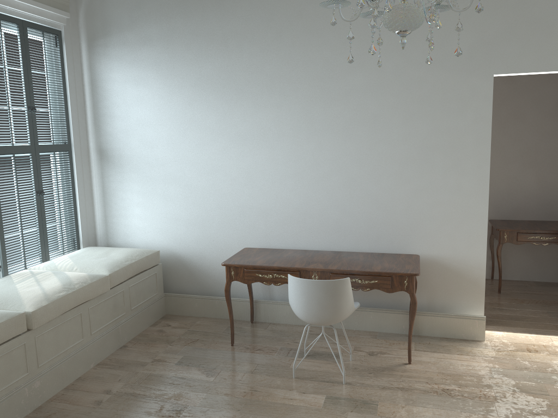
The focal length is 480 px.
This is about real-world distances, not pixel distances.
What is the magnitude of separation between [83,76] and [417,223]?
3.23 meters

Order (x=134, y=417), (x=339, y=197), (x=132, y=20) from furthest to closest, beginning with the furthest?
(x=132, y=20) → (x=339, y=197) → (x=134, y=417)

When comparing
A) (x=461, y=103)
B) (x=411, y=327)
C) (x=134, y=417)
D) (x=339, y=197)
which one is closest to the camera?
(x=134, y=417)

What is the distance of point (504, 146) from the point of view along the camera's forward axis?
503 cm

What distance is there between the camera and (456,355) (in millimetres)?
3484

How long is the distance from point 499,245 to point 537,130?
1.28 m

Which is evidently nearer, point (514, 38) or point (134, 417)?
point (134, 417)

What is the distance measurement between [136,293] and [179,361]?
783 millimetres

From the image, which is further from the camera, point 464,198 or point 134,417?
point 464,198

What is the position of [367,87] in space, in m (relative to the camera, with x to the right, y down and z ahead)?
(0.68, -0.94, 3.76)

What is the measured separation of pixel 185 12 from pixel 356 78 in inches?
61.3

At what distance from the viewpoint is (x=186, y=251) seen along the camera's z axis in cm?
441

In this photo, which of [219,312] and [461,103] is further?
[219,312]

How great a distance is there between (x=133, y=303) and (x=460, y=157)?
2.83 m

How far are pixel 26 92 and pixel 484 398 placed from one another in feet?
12.9

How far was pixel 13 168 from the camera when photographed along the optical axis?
381 centimetres

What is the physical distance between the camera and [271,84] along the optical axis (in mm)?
3959

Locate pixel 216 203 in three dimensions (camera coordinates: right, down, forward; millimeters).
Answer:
(-549, -50, 4249)

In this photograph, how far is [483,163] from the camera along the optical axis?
361cm

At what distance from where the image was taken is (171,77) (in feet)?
13.7

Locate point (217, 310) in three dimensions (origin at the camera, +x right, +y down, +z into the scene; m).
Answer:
(-0.55, 0.91, 4.31)

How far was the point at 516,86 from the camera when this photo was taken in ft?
16.2

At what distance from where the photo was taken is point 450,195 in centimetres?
371
